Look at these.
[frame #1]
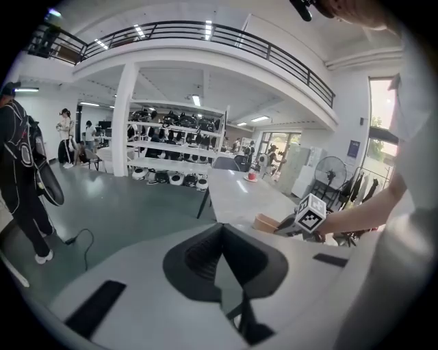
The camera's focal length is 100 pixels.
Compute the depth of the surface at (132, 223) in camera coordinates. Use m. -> around 1.0 m
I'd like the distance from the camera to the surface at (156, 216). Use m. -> around 1.2 m
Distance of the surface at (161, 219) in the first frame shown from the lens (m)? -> around 1.2 m
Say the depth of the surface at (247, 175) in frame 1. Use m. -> around 1.2 m
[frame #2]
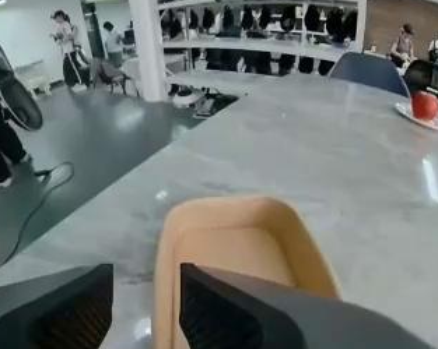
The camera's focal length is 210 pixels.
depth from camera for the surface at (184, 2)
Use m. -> around 1.7 m
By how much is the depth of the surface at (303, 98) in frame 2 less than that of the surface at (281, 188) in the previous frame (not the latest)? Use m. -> 3.3 m
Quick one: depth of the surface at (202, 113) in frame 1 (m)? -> around 2.1 m
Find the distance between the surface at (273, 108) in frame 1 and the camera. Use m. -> around 2.9 m
